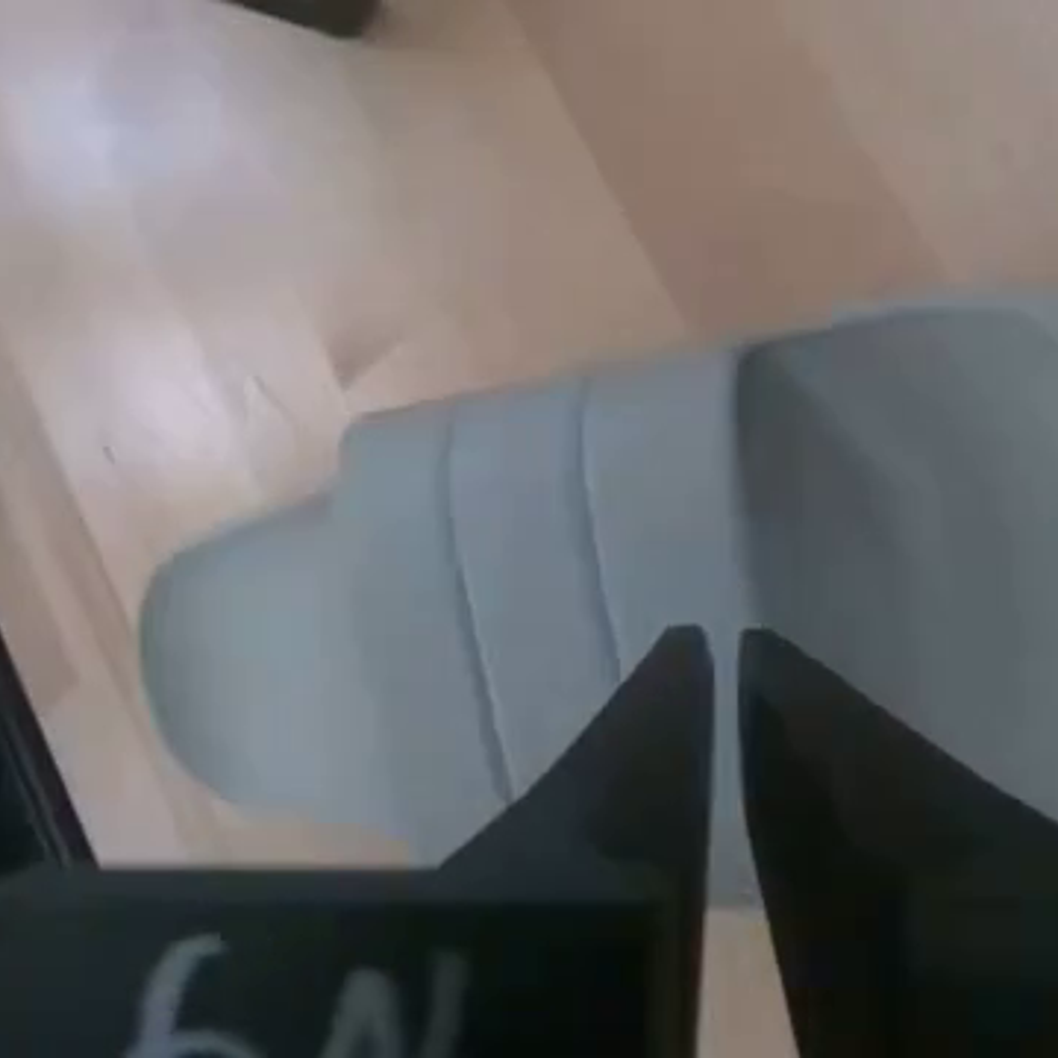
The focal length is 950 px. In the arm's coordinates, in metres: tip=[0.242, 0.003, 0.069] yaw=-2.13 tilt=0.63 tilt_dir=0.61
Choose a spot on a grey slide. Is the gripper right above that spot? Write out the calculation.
Grey slide: at (889, 483)
Going straight down, the gripper lands at: (862, 618)
Offset right in the picture ≈ 0.001 m
Offset up in the picture ≈ 0.021 m
Picture right, in the arm's axes = (cos(yaw), sin(yaw)) = (cos(-2.13), sin(-2.13)) = (-0.531, -0.848)
Picture up, in the arm's axes = (-sin(yaw), cos(yaw)) = (0.848, -0.531)
Move = offset right * picture right + offset up * picture up = 0.001 * (-0.531, -0.848) + 0.021 * (0.848, -0.531) = (0.017, -0.012) m
Target = tip + move = (0.242, 0.003) + (0.017, -0.012) = (0.259, -0.009) m
Distance to move = sqrt(0.017^2 + (-0.012)^2) = 0.021 m
Lined up (within 0.02 m)? 0.021 >= 0.02, so no
